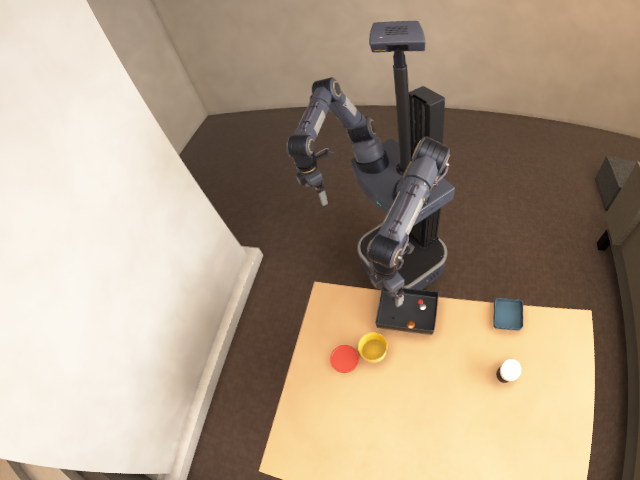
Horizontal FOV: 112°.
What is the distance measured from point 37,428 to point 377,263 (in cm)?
145.9

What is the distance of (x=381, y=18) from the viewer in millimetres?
2470

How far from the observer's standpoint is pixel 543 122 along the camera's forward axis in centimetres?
272.1

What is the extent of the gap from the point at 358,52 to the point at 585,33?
224.0 cm

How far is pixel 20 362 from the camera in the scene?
0.793 metres

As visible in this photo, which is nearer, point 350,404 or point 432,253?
point 350,404

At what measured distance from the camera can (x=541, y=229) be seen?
2100 millimetres

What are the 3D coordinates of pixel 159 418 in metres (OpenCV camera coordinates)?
(-0.922, 1.025, 1.536)

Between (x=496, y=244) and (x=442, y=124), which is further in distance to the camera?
(x=496, y=244)

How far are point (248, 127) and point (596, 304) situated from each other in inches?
148.59

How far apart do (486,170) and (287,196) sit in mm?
1744

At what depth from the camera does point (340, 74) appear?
10.201ft

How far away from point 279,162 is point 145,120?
1.822 m

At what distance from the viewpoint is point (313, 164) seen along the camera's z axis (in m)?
1.053

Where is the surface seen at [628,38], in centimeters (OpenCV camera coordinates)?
(282.3, -184.4, 162.2)

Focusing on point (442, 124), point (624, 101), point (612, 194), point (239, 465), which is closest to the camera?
point (442, 124)

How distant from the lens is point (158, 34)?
2879 millimetres

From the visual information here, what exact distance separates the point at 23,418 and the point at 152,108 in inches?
127.15

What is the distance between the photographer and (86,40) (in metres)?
0.913

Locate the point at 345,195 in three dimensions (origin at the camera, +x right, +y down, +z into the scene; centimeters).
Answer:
(21.0, -36.6, 267.6)

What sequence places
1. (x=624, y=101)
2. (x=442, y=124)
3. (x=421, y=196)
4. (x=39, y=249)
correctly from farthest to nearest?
(x=624, y=101)
(x=442, y=124)
(x=39, y=249)
(x=421, y=196)

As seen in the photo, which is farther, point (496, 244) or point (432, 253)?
point (496, 244)

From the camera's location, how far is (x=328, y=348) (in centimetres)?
119.5
